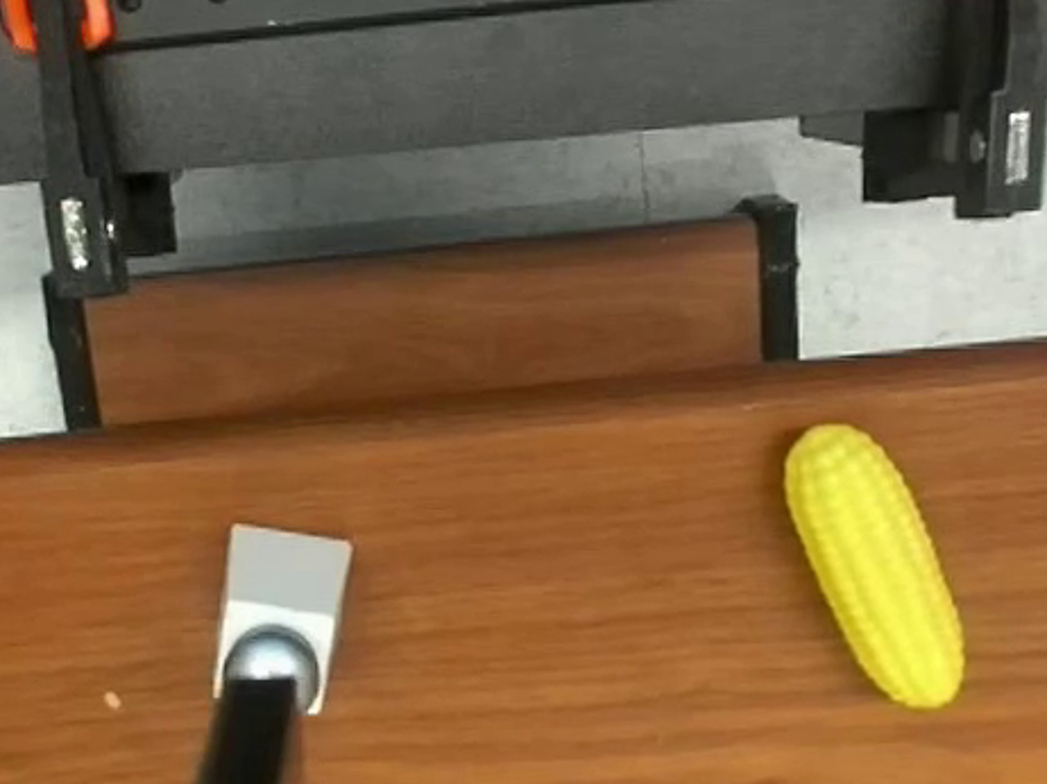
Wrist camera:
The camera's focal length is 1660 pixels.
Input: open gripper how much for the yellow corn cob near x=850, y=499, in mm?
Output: 32 millimeters
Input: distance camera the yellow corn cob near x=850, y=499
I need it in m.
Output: 0.450 meters
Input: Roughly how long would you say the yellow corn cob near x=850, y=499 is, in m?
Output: 0.085 meters
